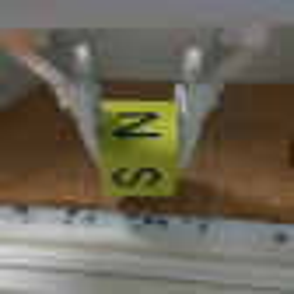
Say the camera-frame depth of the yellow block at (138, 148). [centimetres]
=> 16.8
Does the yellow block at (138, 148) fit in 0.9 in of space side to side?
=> no
